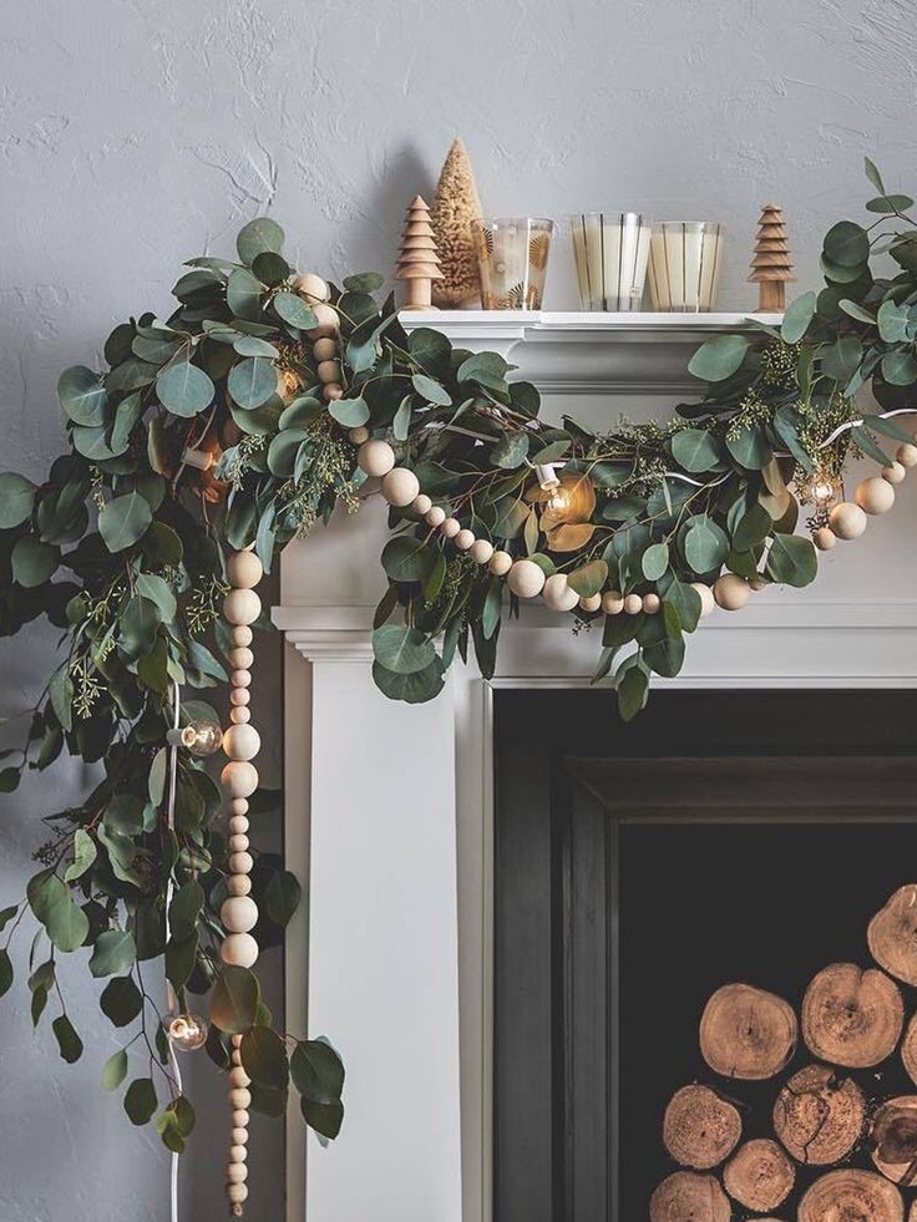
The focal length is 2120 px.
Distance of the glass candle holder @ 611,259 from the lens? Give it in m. 2.08 m
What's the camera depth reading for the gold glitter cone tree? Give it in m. 2.10 m
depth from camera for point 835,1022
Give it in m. 2.24 m
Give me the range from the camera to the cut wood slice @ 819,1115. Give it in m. 2.25 m
